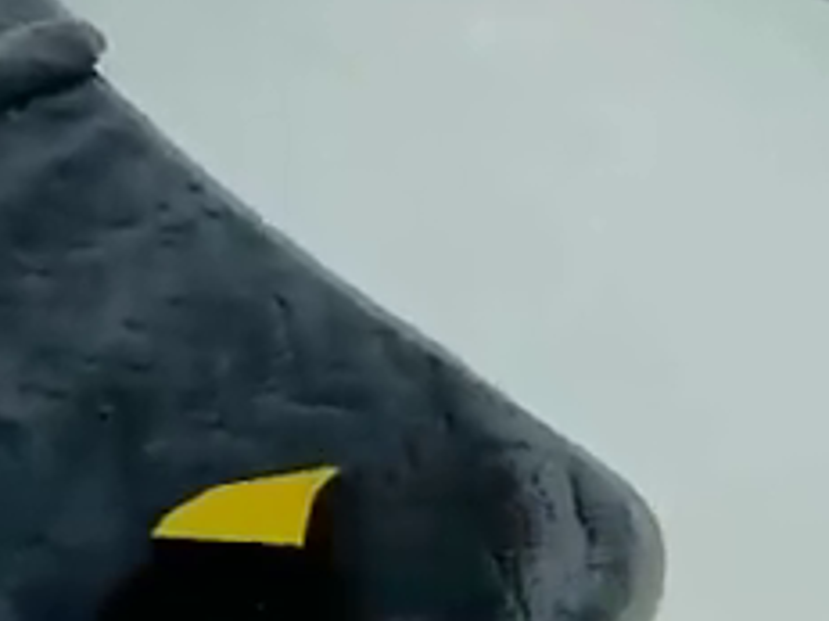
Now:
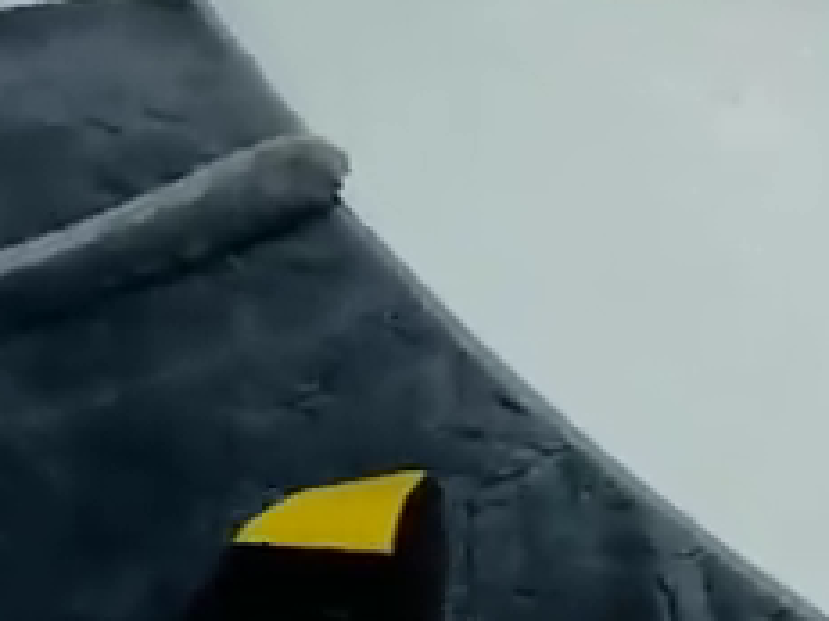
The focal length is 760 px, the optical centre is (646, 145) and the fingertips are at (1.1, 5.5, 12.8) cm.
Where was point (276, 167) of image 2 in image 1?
[45, 41]
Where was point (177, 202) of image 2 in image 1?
out of view
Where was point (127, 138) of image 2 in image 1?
out of view
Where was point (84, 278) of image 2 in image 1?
out of view
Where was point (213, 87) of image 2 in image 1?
[17, 8]
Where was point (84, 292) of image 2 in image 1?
out of view
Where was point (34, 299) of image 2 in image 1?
out of view
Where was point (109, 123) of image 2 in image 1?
out of view
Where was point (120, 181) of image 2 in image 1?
out of view
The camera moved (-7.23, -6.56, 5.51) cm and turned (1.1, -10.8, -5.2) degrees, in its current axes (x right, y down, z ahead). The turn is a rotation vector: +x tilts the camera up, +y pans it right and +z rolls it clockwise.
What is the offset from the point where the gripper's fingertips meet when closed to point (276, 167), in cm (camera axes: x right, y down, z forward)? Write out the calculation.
Match in image 1: (45, 41)
Lens distortion: too large to triangulate
Depth by eye ≈ 22.4 cm
Right of the camera ≈ -12.0 cm
Down from the camera ≈ 0.7 cm
Offset = (right, down, depth) − fingertips = (-12.0, 0.7, 22.4) − (1.1, 5.5, 12.8) = (-13.1, -4.8, 9.6) cm
Between the fingers? no
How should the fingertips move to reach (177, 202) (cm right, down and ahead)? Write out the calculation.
Match in image 1: out of view, so can't triangulate
Depth by eye ≈ 19.8 cm
Right of the camera ≈ -14.2 cm
Down from the camera ≈ 1.7 cm
Offset = (right, down, depth) − fingertips = (-14.2, 1.7, 19.8) − (1.1, 5.5, 12.8) = (-15.3, -3.8, 7.0) cm
Between the fingers? no
